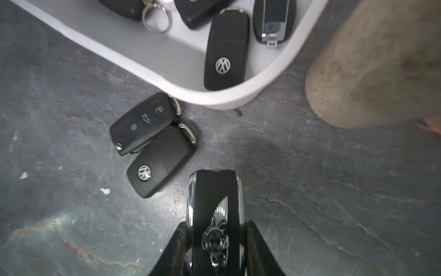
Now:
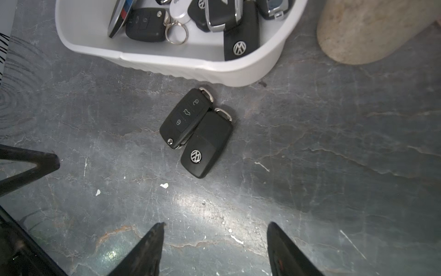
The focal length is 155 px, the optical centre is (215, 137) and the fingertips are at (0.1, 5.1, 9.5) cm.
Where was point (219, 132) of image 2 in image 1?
[176, 153]
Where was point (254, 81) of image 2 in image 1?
[228, 108]
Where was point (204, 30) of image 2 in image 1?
[189, 26]
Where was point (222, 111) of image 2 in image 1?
[187, 129]
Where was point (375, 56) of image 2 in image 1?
[353, 126]
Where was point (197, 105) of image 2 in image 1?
[159, 114]
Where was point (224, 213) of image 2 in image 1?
[164, 240]
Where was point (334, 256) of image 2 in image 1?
out of view
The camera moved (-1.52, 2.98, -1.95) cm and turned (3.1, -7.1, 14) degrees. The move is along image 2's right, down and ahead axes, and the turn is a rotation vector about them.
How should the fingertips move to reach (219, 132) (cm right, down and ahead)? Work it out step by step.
Match in image 1: (176, 153)
Lens distortion: small
Without the rotation = (176, 153) rotated by (-3.1, 7.1, -14) degrees = (201, 168)
Disparity in y = 168 − 132 = 36 px
Pixels from centre = 168 − 137 = 31 px
Depth = (focal length × move down − pixels from centre × move ahead) / disparity = (155 × 2.98 − 31 × (-1.95)) / 36 = (461.9 − (-60.45)) / 36 = 522.35 / 36 = 14.5 cm
Right of the camera = (x − centre x) × depth / focal length = (219 − 215) × 14.5 / 155 = 0.4 cm
Down from the camera = (y − centre y) × depth / focal length = (132 − 137) × 14.5 / 155 = -0.5 cm
From the fingertips = (right, down, depth) − fingertips = (0.4, -0.5, 14.5) − (0.1, 5.1, 9.5) = (0.3, -5.6, 5.0) cm
Would closing now pinch that exact spot? no
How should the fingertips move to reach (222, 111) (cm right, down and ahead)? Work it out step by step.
Match in image 1: (187, 129)
Lens distortion: small
Without the rotation = (187, 129) rotated by (-3.1, 7.1, -14) degrees = (206, 142)
Disparity in y = 142 − 111 = 31 px
Pixels from centre = 142 − 137 = 5 px
Depth = (focal length × move down − pixels from centre × move ahead) / disparity = (155 × 2.98 − 5 × (-1.95)) / 31 = (461.9 − (-9.75)) / 31 = 471.65 / 31 = 15.2 cm
Right of the camera ≈ 0.7 cm
Down from the camera ≈ -2.4 cm
From the fingertips = (right, down, depth) − fingertips = (0.7, -2.4, 15.2) − (0.1, 5.1, 9.5) = (0.6, -7.5, 5.7) cm
Would closing now pinch that exact spot? no
